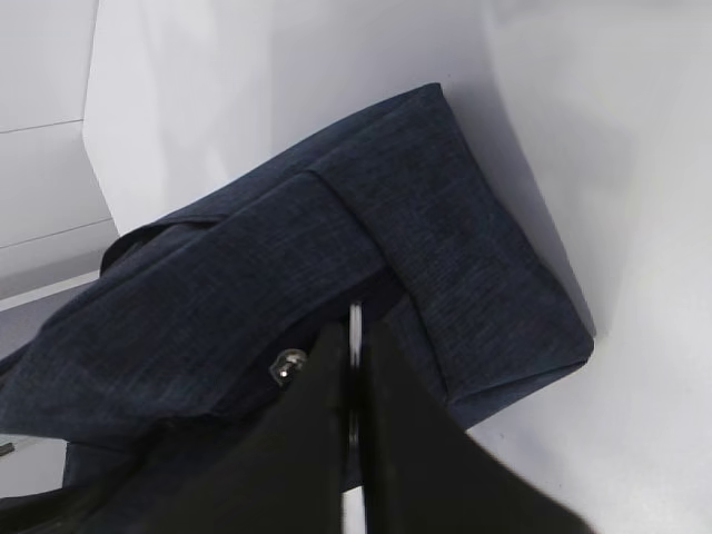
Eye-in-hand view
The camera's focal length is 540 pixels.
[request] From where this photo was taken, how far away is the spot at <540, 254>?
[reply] roughly 0.230 meters
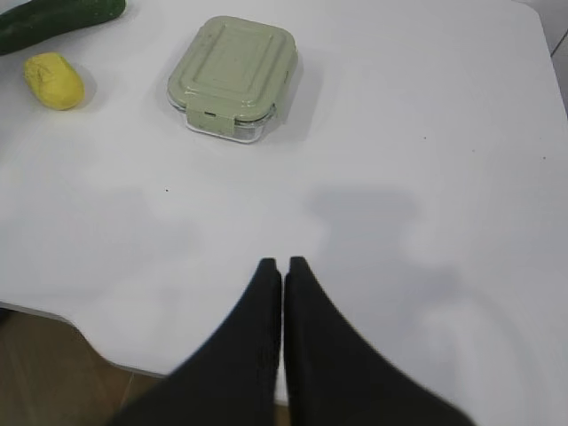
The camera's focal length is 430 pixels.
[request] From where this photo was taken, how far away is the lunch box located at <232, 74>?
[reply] roughly 0.417 meters
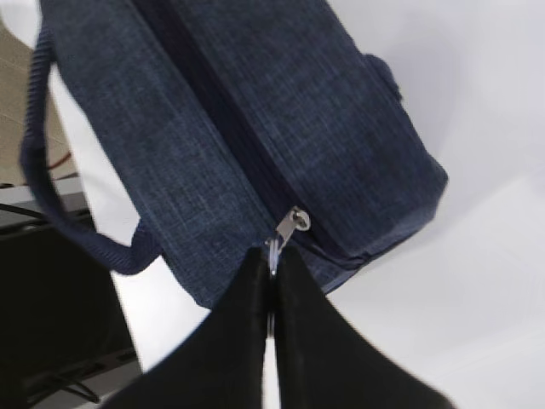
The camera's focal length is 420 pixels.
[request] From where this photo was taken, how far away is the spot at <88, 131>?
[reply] roughly 0.393 meters
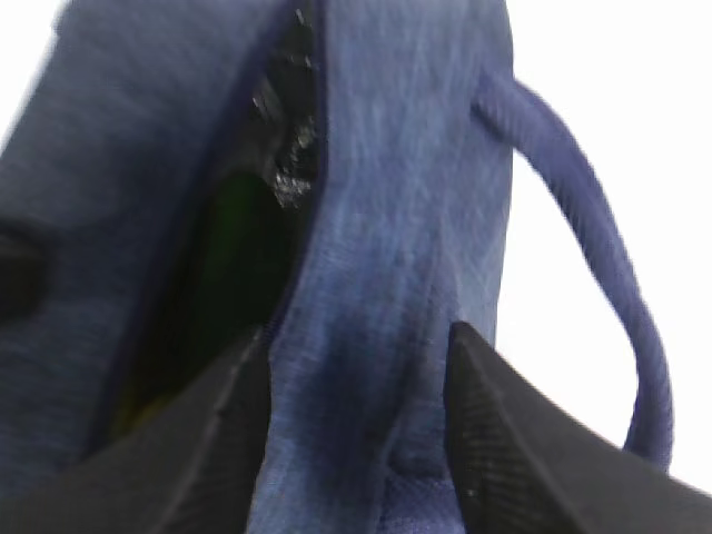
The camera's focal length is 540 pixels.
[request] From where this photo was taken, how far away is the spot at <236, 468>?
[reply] roughly 0.092 meters
